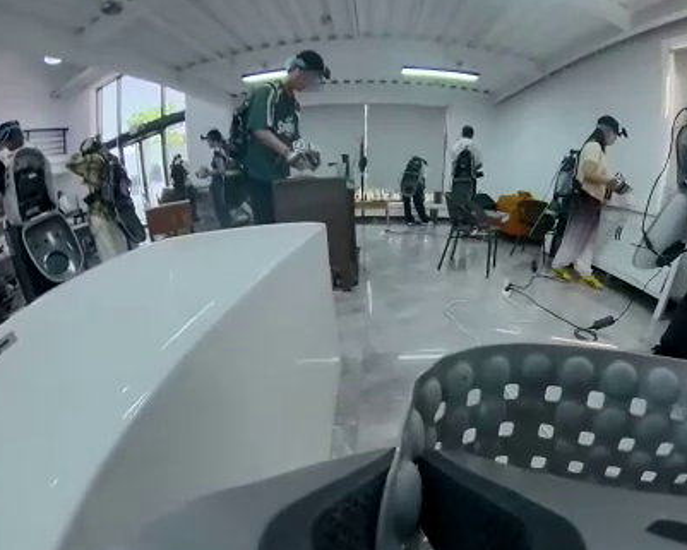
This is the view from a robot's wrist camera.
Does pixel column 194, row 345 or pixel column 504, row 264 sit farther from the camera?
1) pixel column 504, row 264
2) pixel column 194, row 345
1)

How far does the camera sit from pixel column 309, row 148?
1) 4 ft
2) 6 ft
2)

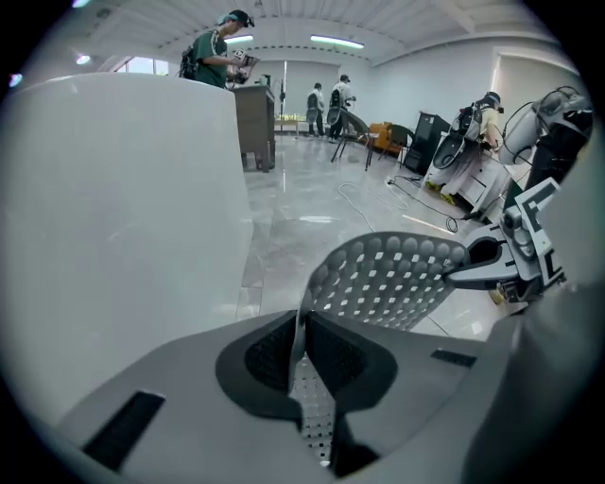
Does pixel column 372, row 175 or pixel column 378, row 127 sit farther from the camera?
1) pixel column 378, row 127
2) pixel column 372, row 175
1)

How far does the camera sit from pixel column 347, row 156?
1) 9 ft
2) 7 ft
2)

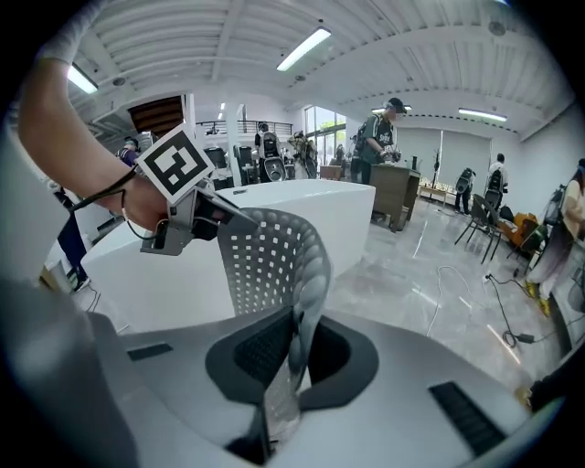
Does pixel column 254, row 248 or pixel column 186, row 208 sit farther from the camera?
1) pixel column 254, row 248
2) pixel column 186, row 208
1)

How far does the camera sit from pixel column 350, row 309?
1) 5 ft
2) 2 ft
2)

